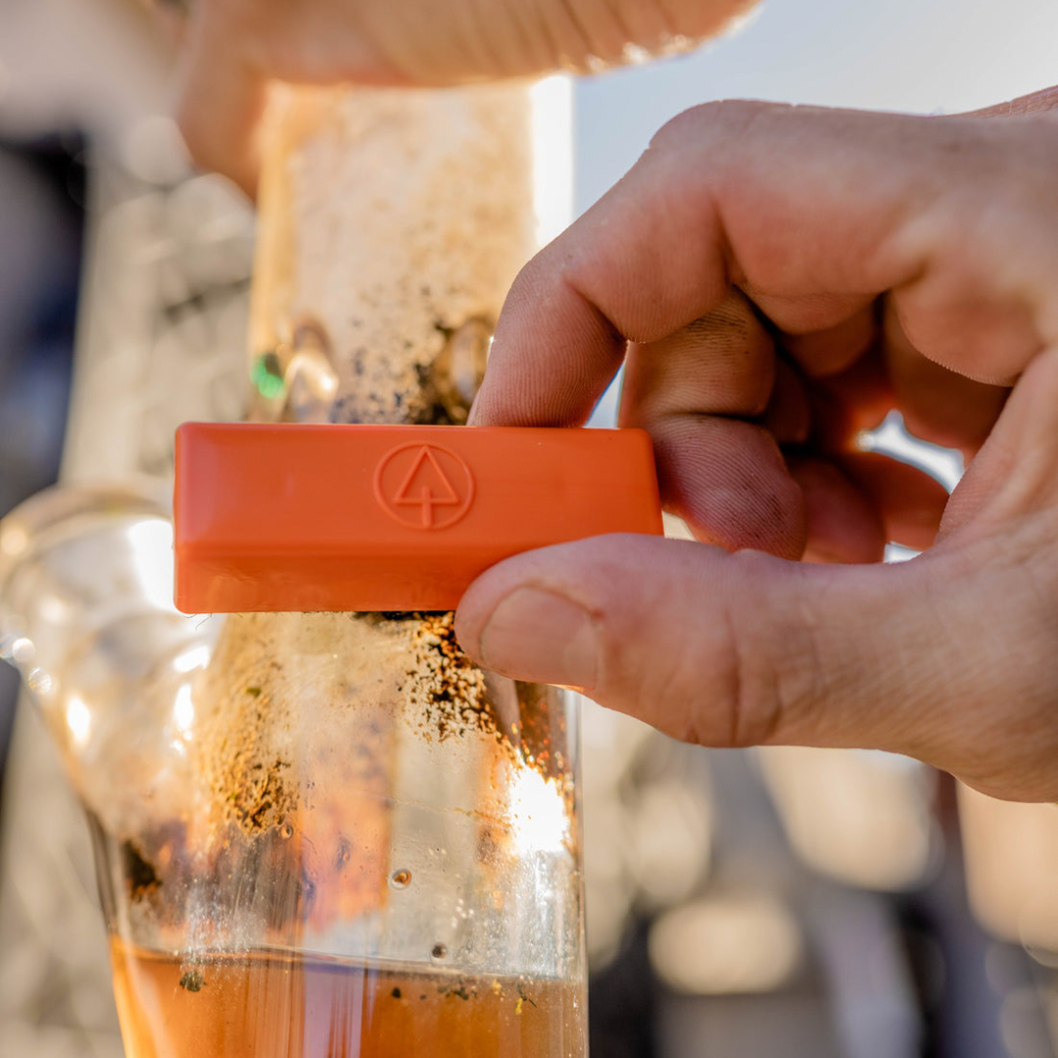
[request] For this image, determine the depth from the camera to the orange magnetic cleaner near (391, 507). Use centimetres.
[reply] About 14.4 cm.
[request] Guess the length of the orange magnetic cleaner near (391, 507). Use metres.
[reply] About 0.060 m.
